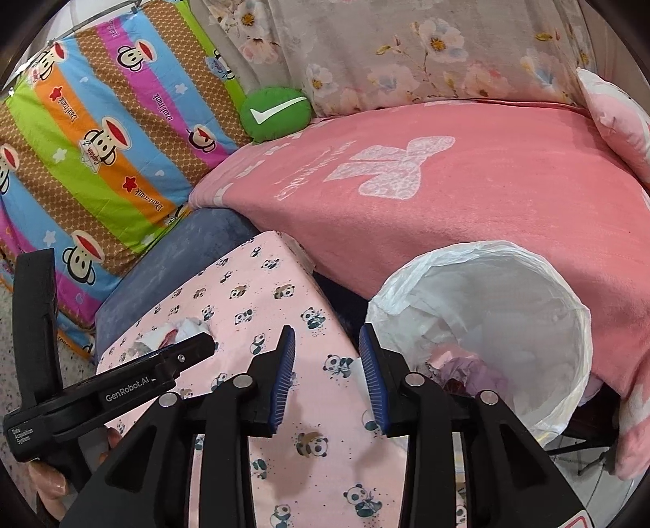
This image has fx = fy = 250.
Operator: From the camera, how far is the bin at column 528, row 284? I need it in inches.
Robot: Its depth is about 9.1 inches.
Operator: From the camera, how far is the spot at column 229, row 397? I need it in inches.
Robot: Its depth is about 2.8 inches.
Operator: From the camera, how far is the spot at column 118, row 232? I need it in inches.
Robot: Its depth is about 29.0 inches.
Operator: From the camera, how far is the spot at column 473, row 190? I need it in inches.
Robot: Its depth is about 12.2 inches.
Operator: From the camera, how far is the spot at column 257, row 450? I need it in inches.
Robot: Its depth is about 8.4 inches.
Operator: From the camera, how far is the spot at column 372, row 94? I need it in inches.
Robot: Its depth is about 31.9 inches.
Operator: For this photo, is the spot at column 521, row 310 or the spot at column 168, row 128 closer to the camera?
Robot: The spot at column 521, row 310 is closest.
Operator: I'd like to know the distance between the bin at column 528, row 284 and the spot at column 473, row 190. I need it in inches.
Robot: Just about 6.2 inches.
